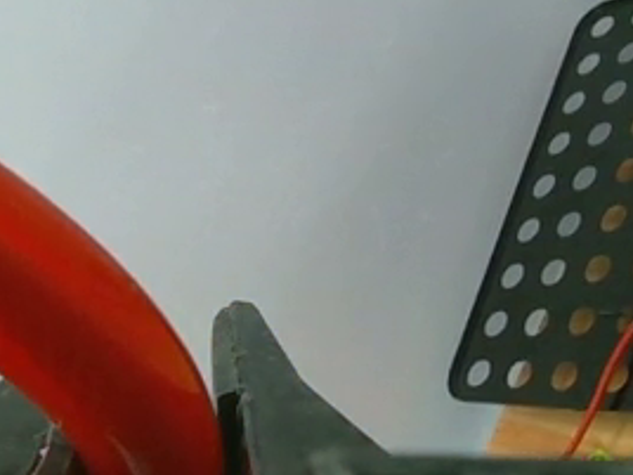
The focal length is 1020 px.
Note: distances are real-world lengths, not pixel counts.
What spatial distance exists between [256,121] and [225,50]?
62mm

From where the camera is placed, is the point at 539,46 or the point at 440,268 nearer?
the point at 440,268

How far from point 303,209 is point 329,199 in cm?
2.6

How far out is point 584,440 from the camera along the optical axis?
2.380ft

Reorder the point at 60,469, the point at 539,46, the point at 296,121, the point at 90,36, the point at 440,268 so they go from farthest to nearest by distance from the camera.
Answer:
the point at 539,46, the point at 440,268, the point at 296,121, the point at 90,36, the point at 60,469

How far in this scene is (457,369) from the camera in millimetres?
826

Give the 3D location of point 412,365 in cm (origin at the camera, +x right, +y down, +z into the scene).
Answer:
(7.8, 10.6, 87.6)

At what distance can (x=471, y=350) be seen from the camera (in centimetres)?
82.2

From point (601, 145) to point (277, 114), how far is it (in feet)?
0.855

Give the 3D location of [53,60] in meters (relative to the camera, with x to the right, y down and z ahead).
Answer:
(-0.198, -0.133, 0.741)

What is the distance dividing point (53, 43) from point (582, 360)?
445mm

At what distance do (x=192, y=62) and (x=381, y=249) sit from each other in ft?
0.737

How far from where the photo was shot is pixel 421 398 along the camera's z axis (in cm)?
87.8

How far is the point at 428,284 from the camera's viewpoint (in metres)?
0.889

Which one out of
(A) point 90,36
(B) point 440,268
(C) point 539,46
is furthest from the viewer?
(C) point 539,46

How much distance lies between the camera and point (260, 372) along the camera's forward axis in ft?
0.354

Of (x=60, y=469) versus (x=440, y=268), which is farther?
(x=440, y=268)

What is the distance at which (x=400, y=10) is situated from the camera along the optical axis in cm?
89.2

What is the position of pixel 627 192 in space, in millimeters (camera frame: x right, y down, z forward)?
(231, -35, 787)

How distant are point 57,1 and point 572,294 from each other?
1.448ft

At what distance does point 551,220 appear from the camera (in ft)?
2.735

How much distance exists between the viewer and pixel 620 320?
723 mm

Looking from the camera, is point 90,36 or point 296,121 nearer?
point 90,36
